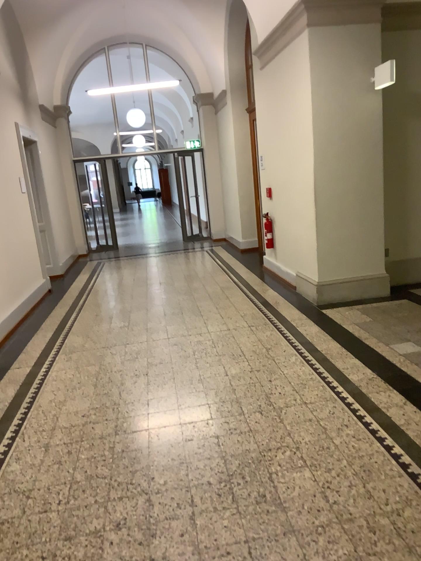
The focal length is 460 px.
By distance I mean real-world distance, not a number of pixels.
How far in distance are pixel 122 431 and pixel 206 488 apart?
78 centimetres

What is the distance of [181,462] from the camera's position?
8.15 ft

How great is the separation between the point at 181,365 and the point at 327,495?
182cm

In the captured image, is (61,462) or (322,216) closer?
(61,462)

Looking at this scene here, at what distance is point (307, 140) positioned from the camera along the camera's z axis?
482 centimetres

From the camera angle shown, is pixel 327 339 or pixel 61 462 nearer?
pixel 61 462

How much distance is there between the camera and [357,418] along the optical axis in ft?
8.96

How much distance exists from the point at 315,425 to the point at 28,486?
160 centimetres

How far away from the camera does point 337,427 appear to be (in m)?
2.66

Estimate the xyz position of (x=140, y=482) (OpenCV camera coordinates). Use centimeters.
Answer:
(-36, 103, 235)

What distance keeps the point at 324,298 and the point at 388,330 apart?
36.3 inches

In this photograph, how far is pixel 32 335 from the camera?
488cm

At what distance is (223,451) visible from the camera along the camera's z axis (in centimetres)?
255

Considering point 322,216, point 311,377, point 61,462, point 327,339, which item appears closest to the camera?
point 61,462

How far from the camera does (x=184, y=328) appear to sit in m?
4.64

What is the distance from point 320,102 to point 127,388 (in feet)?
11.2

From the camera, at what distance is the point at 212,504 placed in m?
2.15

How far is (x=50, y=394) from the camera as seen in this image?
346cm

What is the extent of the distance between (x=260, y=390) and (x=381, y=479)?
1133mm

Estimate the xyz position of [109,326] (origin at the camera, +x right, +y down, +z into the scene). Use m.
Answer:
(-1.08, 0.51, 4.95)

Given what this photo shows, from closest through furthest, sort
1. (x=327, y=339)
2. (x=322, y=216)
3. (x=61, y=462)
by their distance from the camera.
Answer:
(x=61, y=462) → (x=327, y=339) → (x=322, y=216)

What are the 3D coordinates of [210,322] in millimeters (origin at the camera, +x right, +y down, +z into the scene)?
(-9, 444, 4758)
